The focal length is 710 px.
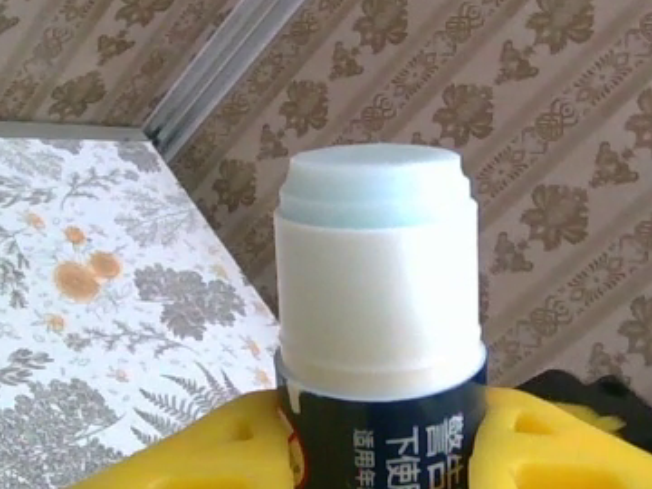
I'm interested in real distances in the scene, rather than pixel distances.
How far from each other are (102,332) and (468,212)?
57.2 centimetres

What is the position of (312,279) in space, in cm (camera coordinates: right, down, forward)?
(-0.1, 0.4, 7.6)

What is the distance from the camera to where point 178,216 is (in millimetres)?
790

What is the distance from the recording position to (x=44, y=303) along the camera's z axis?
585mm

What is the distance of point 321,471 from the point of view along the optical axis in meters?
0.08

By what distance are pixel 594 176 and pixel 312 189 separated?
0.65 metres

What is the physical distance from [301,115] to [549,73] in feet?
0.95

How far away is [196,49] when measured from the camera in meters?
0.83

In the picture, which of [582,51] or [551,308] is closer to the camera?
[582,51]

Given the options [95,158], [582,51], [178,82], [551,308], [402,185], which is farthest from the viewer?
[178,82]

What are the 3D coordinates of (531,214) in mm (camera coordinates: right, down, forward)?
(207, -30, 699)

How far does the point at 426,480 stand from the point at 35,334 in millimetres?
545

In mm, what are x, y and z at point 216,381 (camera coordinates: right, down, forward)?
(-98, 122, 660)

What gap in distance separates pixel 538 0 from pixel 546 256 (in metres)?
0.26

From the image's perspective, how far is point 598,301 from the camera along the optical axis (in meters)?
0.68

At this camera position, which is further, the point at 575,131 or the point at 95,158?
the point at 95,158

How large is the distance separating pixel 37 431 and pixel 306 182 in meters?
0.49

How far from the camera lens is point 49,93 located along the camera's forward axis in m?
0.74

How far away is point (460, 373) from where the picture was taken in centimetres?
7.7

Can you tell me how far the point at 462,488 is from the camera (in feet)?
0.26

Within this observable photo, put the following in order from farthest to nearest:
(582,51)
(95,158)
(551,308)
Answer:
(95,158)
(551,308)
(582,51)

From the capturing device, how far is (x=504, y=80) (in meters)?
0.70

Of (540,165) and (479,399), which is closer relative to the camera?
(479,399)
